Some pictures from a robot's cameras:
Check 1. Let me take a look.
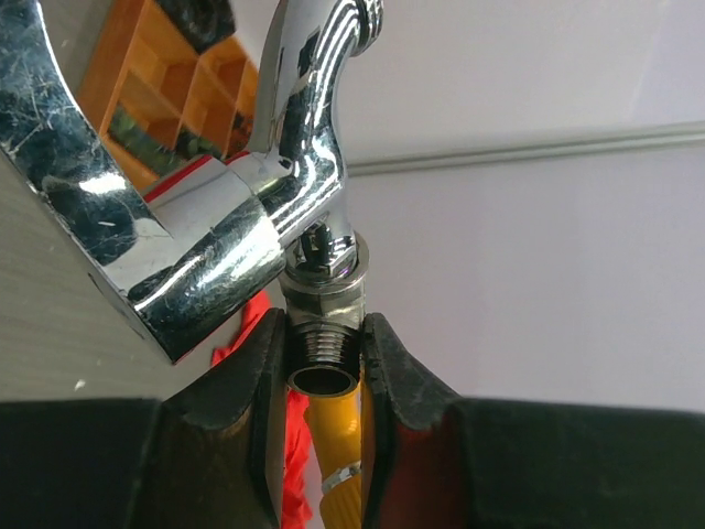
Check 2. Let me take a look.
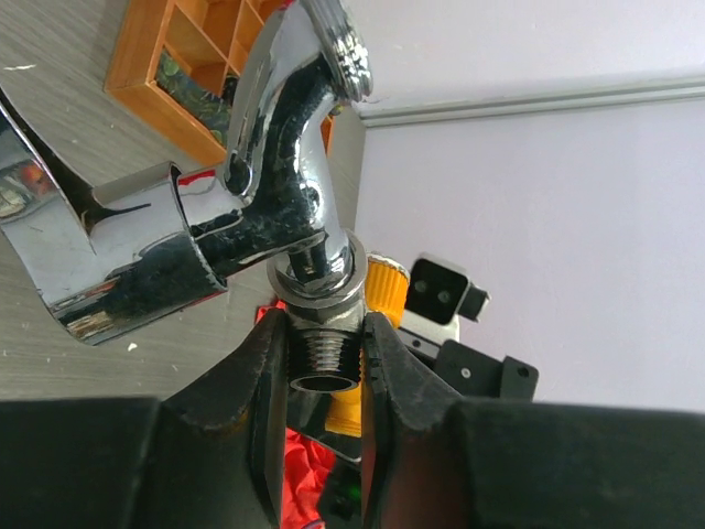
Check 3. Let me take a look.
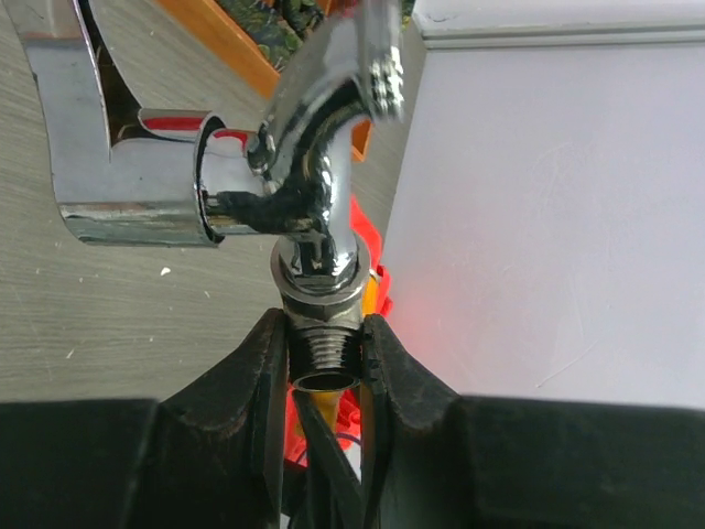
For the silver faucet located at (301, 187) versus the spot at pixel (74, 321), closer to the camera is the silver faucet located at (301, 187).
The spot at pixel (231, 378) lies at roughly 0.090 meters from the camera.
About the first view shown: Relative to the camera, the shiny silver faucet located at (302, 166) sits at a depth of 0.101 meters.
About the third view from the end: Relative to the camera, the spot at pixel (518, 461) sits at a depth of 0.033 meters.
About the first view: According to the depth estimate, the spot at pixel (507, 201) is 0.929 meters from the camera.
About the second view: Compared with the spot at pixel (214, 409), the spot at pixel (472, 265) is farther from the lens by 0.802 meters.
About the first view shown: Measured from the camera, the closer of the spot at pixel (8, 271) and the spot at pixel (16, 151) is the spot at pixel (16, 151).
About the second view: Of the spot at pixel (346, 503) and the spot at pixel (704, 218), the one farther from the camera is the spot at pixel (704, 218).
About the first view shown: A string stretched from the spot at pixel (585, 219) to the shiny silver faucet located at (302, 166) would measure 0.886 meters.
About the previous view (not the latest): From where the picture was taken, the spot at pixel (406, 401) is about 0.079 meters away.
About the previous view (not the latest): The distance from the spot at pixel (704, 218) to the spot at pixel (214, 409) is 0.917 meters.
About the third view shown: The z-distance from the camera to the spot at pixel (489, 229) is 0.843 meters.
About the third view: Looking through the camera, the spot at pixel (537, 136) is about 0.836 meters away.
